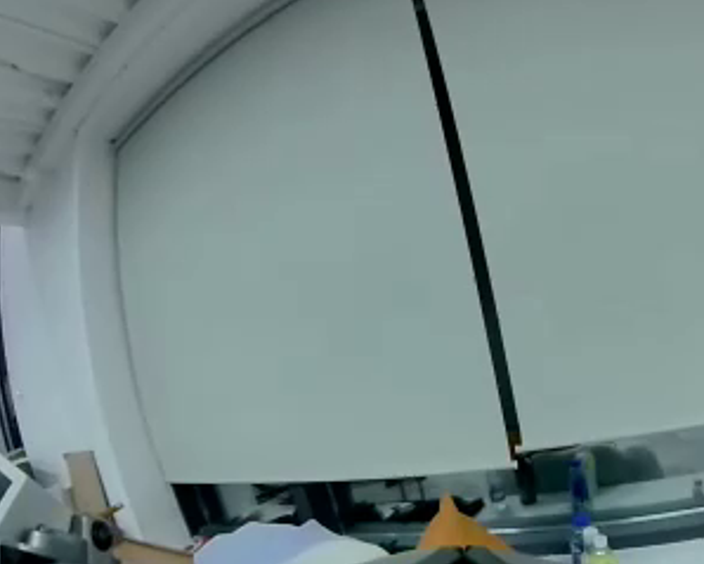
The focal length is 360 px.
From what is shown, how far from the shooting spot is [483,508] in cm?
117.8

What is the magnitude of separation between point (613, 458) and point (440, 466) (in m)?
0.831

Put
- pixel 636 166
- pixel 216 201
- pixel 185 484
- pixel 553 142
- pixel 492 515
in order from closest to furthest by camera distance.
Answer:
1. pixel 636 166
2. pixel 553 142
3. pixel 492 515
4. pixel 216 201
5. pixel 185 484

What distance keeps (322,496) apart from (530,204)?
4.006ft

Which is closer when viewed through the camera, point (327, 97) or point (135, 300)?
point (327, 97)

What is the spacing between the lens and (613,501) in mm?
830

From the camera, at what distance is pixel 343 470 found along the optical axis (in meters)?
1.053

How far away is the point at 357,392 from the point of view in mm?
1038

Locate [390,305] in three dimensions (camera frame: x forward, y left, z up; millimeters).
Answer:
(1000, -105, -63)

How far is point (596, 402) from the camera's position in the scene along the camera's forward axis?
2.223ft

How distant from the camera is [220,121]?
148.9cm

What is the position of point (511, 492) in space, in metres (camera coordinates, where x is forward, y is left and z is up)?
(1.170, -0.617, -0.839)

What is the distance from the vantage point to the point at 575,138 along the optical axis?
78.1cm

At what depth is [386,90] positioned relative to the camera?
1.084 meters

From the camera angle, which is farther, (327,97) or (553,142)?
(327,97)

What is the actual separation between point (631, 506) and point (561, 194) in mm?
1004

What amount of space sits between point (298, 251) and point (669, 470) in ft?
5.561

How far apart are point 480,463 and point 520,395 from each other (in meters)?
0.224

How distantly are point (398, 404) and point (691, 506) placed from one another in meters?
0.983

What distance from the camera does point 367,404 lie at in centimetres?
101.8

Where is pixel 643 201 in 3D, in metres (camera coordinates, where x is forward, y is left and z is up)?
(0.677, -0.650, 0.234)

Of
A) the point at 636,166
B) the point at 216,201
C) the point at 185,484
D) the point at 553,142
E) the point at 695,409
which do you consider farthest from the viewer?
the point at 185,484

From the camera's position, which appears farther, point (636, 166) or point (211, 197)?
point (211, 197)
